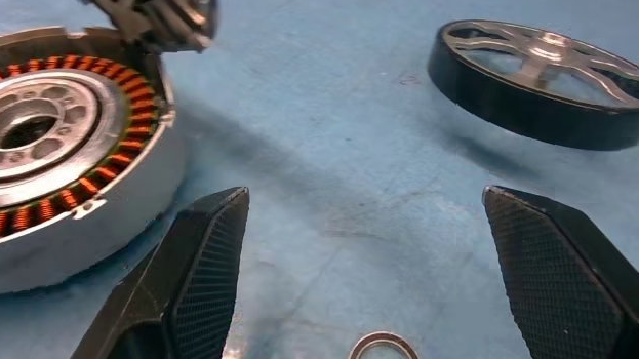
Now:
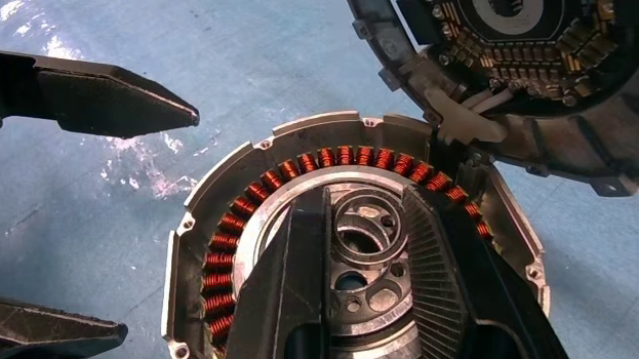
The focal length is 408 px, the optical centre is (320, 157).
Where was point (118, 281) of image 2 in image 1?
out of view
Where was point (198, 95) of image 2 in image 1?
out of view
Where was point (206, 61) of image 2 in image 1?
out of view
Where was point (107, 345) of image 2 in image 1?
out of view
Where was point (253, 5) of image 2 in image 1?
out of view
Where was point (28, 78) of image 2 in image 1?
out of view
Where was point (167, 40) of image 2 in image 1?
out of view
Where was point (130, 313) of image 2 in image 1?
out of view
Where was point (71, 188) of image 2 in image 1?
out of view
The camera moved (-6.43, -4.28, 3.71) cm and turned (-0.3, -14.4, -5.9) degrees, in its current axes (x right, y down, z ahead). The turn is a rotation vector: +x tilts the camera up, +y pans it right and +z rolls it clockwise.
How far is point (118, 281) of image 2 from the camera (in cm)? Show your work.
Match in image 1: out of view, so can't triangulate
Depth by eye: about 14.7 cm
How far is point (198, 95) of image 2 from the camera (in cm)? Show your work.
Match in image 1: out of view, so can't triangulate
Depth by eye: about 20.5 cm
